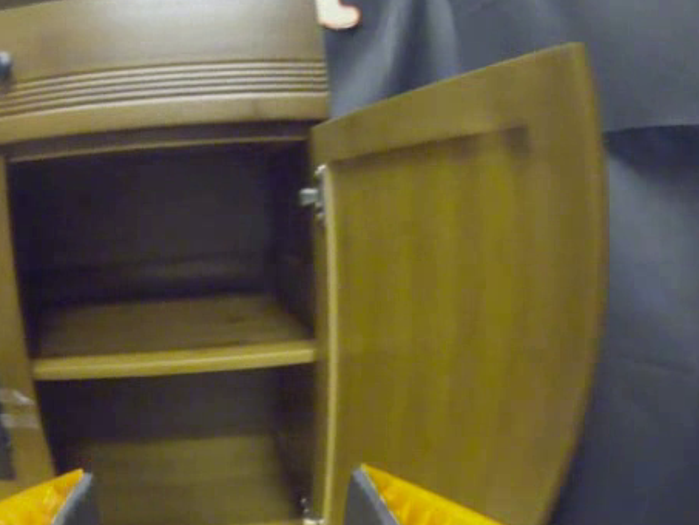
The surface at (459,224) sits 10.0 inches from the camera.
The surface at (118,374) sits 14.9 inches from the camera.
The surface at (520,162) sits 8.2 inches from the camera.
The surface at (74,368) sits 14.4 inches from the camera.
The surface at (138,456) sits 26.2 inches from the camera.
The surface at (6,25) sits 11.8 inches from the camera.
The distance between the camera and the surface at (317,309) comes out to 17.3 inches.
